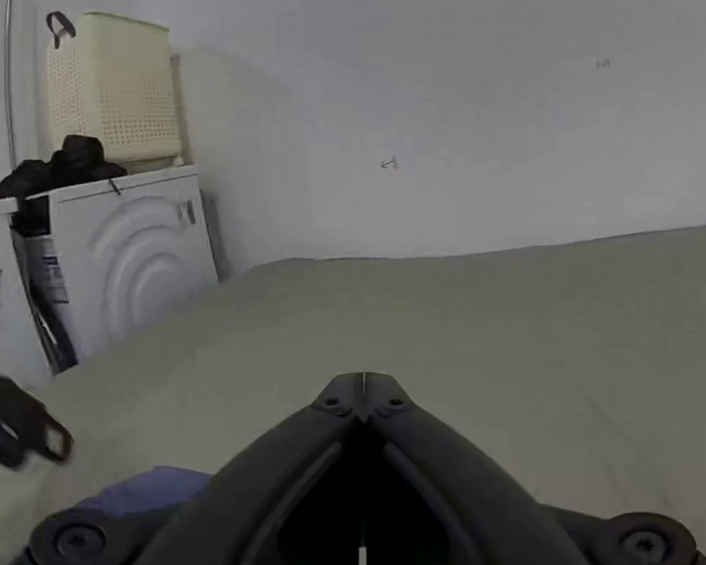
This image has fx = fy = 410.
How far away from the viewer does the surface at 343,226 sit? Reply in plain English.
Roughly 1.227 m from the viewpoint.

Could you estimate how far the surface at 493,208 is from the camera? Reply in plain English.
Close to 1.062 m.

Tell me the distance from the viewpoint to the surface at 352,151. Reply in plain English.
I'd say 1.141 m.

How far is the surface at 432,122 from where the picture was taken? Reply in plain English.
The surface at 432,122 sits about 1.038 m away.

